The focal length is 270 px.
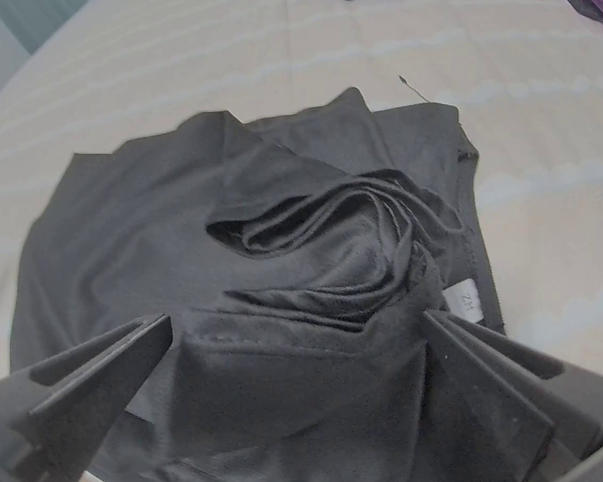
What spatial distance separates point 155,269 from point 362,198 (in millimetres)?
112

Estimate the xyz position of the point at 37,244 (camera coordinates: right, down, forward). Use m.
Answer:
(-0.195, 0.013, 0.156)

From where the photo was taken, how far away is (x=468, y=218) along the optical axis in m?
0.132

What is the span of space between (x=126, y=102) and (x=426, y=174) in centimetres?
29.8

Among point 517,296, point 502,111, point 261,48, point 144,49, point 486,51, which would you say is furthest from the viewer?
point 144,49

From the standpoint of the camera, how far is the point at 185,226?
0.143 meters

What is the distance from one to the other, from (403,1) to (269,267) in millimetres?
305

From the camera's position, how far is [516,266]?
0.396 ft

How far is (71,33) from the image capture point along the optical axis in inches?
19.22

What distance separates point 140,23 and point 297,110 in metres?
0.436

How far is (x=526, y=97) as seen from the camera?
5.85 inches

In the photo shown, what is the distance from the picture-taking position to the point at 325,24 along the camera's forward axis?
0.219 meters

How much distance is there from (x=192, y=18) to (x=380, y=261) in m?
0.411

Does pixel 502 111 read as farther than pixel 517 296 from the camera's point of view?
Yes

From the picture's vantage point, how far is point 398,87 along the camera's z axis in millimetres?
173

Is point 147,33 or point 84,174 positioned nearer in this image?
point 84,174

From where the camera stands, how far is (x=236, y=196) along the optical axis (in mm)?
136

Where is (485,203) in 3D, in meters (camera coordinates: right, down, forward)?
(0.101, -0.016, 0.134)

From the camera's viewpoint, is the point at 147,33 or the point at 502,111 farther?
the point at 147,33

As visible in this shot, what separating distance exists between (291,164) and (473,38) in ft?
0.696

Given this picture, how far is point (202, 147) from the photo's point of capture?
158mm

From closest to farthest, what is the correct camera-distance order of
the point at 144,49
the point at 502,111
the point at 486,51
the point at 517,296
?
the point at 517,296
the point at 502,111
the point at 486,51
the point at 144,49

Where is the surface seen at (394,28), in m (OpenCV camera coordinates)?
(0.090, -0.191, 0.198)
